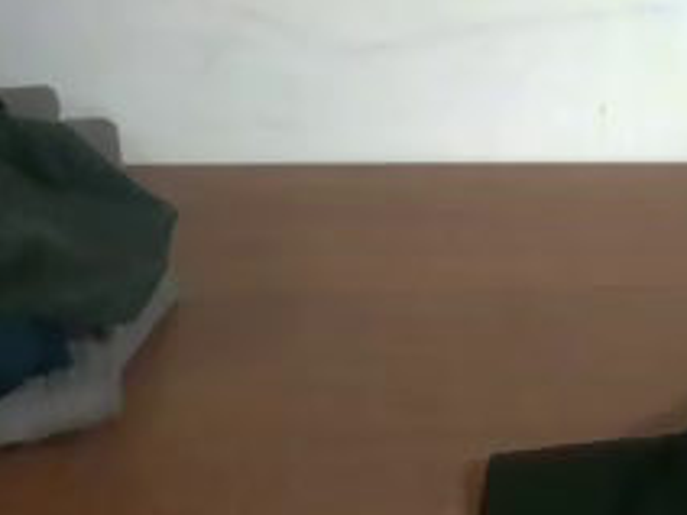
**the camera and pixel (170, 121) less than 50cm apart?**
No.

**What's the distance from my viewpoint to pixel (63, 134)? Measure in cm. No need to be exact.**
About 43cm.

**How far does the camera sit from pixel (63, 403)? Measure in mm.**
About 401mm.

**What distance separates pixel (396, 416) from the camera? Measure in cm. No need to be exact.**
About 42cm.

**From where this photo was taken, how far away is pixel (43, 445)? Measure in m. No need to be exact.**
About 0.41m.

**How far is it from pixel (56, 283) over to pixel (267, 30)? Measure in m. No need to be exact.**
About 0.27m.

